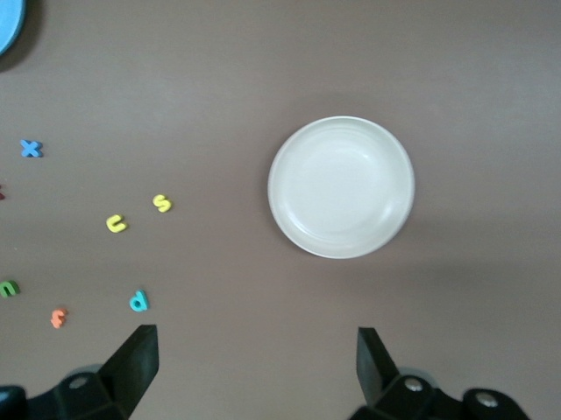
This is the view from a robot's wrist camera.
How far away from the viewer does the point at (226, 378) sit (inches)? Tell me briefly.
The point at (226, 378) sits about 21.8 inches away.
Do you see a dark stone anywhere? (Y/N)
N.
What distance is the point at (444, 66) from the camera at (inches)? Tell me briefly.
18.0 inches or so.
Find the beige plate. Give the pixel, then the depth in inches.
(340, 185), 19.2 inches
